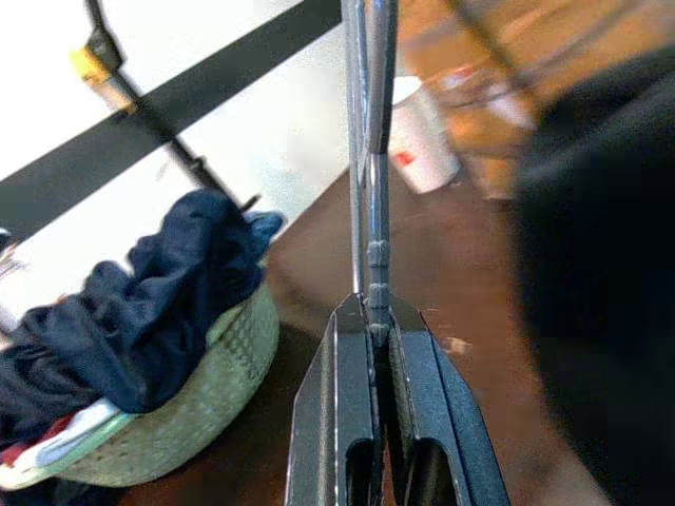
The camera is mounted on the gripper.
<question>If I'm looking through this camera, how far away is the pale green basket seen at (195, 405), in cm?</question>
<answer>34.4 centimetres.</answer>
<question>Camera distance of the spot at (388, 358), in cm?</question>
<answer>8.6 centimetres.</answer>
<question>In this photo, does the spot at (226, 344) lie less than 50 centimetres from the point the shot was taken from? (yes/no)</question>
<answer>Yes.</answer>
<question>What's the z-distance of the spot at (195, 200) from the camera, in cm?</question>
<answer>33.5 centimetres.</answer>
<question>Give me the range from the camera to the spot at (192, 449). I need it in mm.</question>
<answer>356 millimetres.</answer>
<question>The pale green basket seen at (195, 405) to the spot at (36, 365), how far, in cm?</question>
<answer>11.7 centimetres.</answer>
